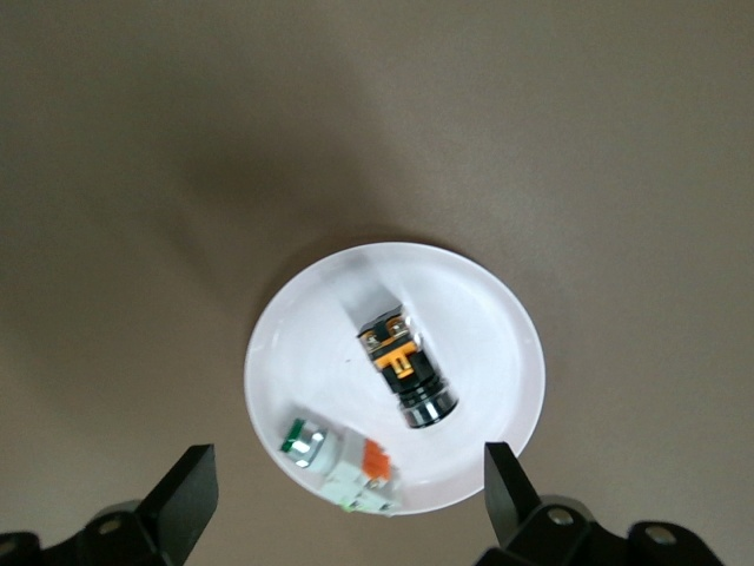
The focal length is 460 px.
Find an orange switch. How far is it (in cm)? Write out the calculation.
Pixel: (407, 366)
Edges: (377, 318), (438, 421)
Size in pixels = sqrt((438 - 377)**2 + (421 - 318)**2) = 120 px
Physical size ~ 6.7 cm
Distance from the camera = focal length * physical size / size in pixels = 460 * 6.7 / 120 = 25.7 cm
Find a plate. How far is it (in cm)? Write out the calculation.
Pixel: (500, 313)
Edges: (289, 476), (498, 280)
Size in pixels = sqrt((498 - 289)**2 + (476 - 280)**2) = 287 px
Physical size ~ 18.4 cm
Distance from the camera = focal length * physical size / size in pixels = 460 * 18.4 / 287 = 29.5 cm
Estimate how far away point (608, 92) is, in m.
0.255
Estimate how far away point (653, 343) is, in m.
0.292
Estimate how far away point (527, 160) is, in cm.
26.5
